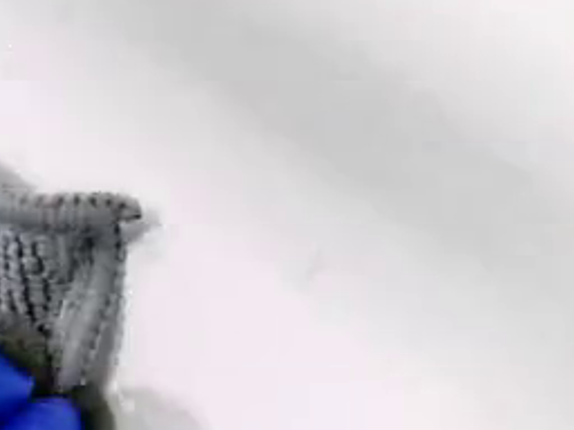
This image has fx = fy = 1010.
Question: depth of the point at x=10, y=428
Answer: Approx. 128 mm.

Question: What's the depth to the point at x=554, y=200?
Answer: Approx. 125 mm.

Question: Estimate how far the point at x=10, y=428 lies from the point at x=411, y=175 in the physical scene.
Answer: Approx. 61 mm.

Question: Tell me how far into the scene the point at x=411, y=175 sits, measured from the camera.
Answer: Approx. 128 mm.

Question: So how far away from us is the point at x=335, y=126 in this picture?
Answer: Approx. 129 mm.

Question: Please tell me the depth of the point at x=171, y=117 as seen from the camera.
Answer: Approx. 133 mm.

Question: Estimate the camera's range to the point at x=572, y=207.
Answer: Approx. 125 mm.

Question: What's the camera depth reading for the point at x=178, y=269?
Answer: Approx. 134 mm.

